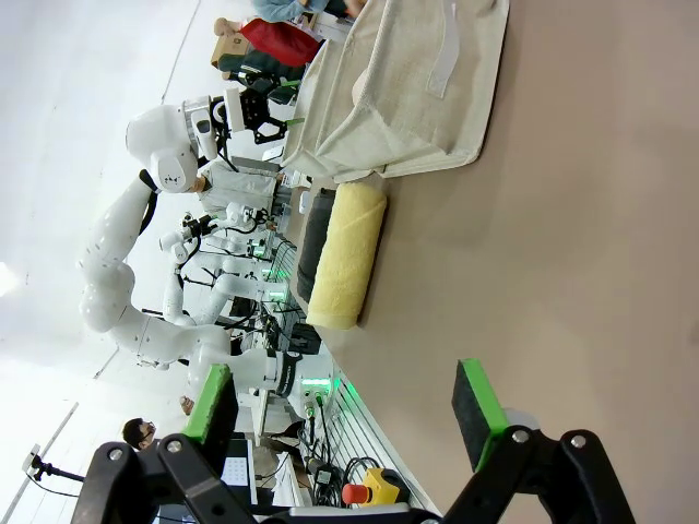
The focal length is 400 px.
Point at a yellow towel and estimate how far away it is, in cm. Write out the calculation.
Location: (343, 273)
Edge pixels: (329, 327), (365, 184)
Size in the image = √((365 − 329)² + (327 − 184)²) = 147 px
True size ≈ 21.1 cm
Depth = focal length × true size ÷ size in the image = 400 × 21.1 ÷ 147 = 57.4 cm
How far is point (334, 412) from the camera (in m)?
1.009
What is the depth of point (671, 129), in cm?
17.1
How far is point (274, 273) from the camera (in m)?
2.753
